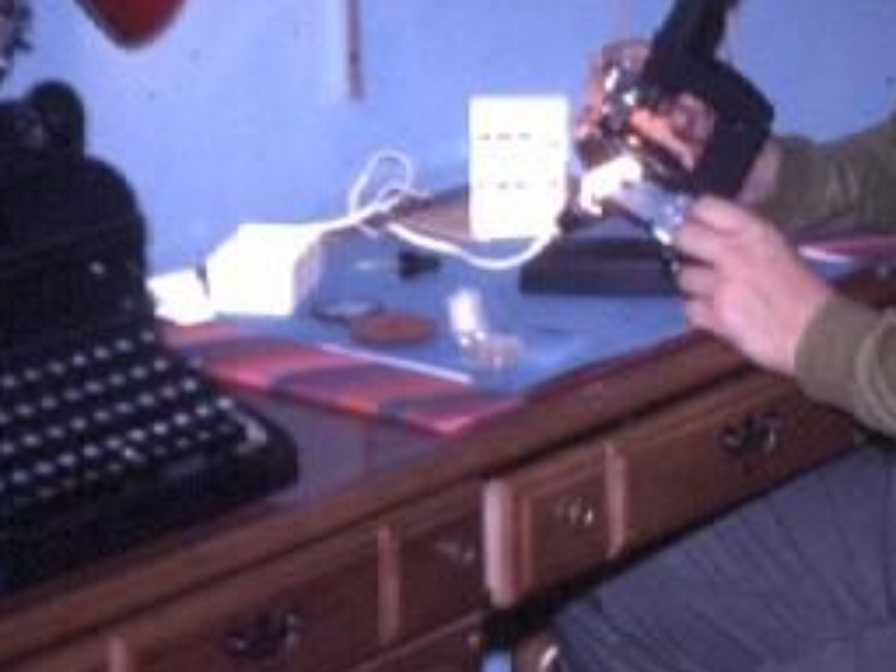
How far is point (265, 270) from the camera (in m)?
2.619
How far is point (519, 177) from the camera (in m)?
2.861
